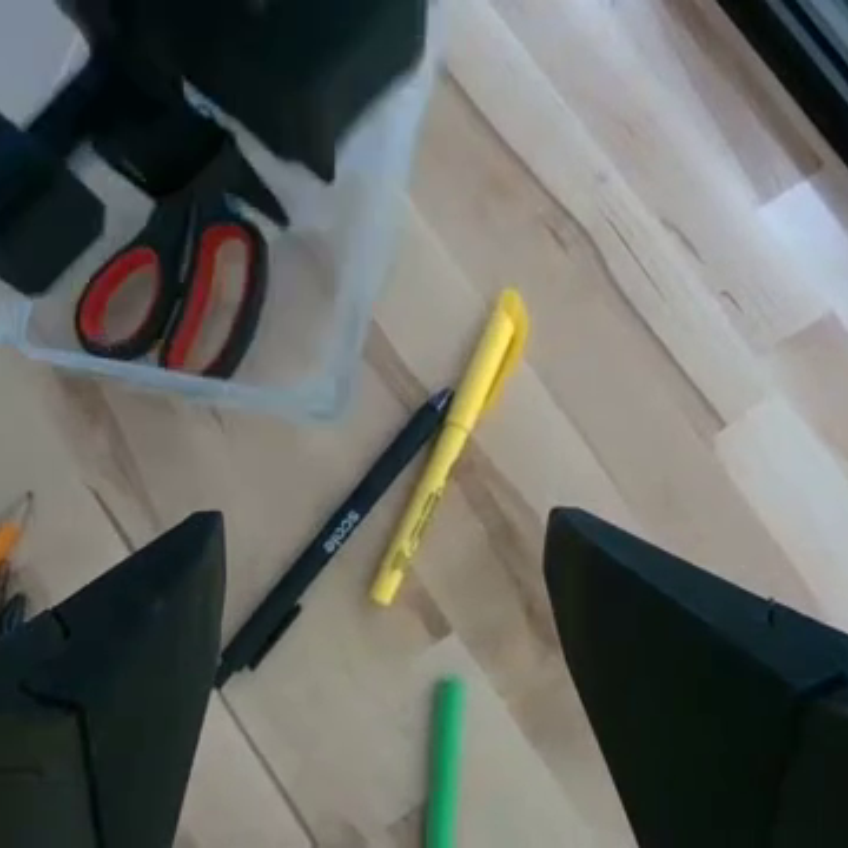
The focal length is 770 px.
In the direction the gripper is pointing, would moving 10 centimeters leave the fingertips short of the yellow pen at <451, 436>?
yep

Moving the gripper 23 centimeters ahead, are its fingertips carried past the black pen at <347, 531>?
yep

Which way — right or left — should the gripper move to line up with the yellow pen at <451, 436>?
right

